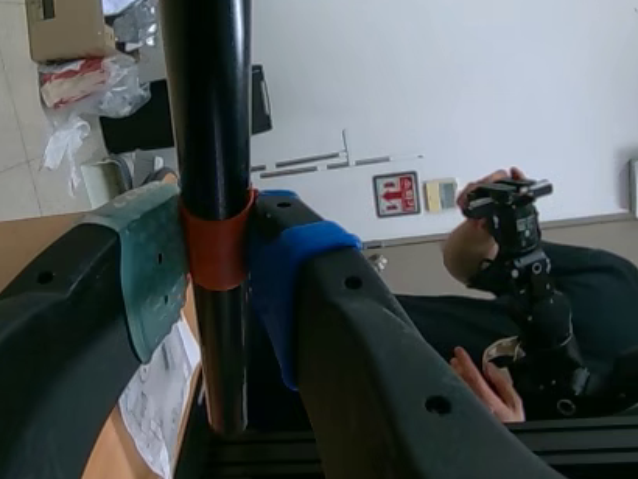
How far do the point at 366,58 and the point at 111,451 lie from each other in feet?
5.997

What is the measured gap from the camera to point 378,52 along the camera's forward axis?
2.123 meters

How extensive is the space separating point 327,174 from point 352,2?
62.7 cm

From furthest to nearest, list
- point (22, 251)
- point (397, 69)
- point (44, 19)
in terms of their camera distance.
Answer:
point (397, 69)
point (44, 19)
point (22, 251)

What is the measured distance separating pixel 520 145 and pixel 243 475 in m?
1.759

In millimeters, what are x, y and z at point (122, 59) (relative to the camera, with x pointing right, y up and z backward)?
(-599, 546, -1781)

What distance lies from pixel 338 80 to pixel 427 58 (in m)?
0.317

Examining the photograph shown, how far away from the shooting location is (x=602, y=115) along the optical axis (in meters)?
2.150

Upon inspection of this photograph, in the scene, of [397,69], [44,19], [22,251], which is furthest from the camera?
[397,69]

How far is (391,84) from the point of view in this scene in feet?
7.073

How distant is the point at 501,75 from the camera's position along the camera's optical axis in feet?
6.973

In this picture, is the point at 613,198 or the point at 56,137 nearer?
the point at 56,137

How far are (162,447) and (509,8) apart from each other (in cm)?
192.4

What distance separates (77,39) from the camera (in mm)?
1671

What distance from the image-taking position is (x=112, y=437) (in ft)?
1.782

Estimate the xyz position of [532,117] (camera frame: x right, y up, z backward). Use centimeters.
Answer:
(74.8, 43.0, -216.4)

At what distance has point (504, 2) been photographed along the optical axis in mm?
2052

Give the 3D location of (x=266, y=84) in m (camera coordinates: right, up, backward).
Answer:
(-0.187, 0.553, -2.138)

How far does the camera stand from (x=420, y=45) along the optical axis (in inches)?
83.05

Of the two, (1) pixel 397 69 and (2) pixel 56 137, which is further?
(1) pixel 397 69

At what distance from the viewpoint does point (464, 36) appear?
2.093m

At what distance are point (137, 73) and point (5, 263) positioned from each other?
1.278 meters
